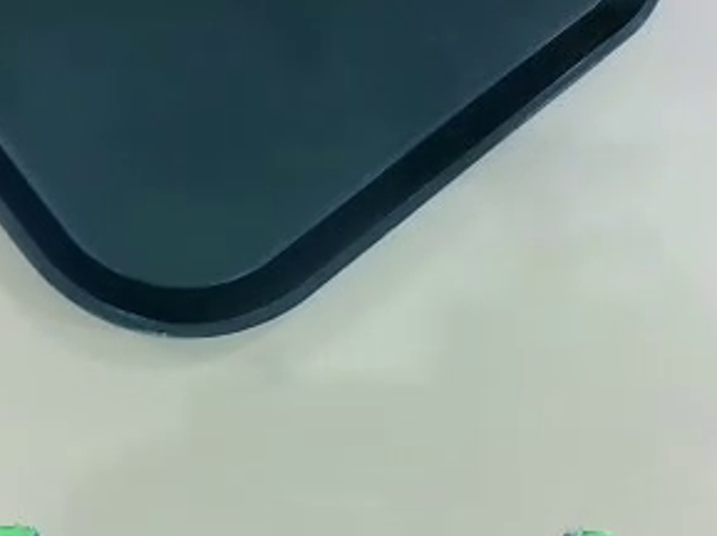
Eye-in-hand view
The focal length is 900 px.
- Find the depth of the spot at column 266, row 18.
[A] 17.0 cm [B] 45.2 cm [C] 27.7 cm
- C
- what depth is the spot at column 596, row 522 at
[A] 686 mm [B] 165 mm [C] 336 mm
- C
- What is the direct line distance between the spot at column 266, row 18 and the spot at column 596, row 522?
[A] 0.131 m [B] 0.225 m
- B
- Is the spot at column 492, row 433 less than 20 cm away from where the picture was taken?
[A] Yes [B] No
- B
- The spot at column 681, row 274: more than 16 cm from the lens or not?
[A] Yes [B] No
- A
